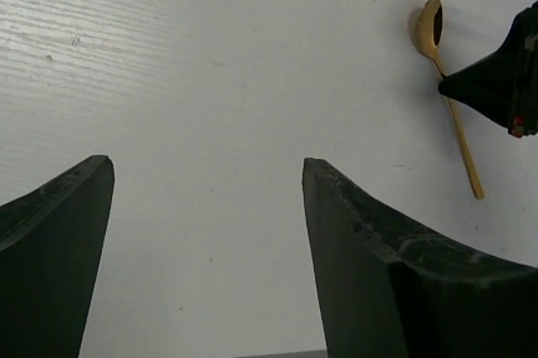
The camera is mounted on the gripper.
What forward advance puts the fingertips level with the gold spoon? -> 0.268 meters.
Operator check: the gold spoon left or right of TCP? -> Right.
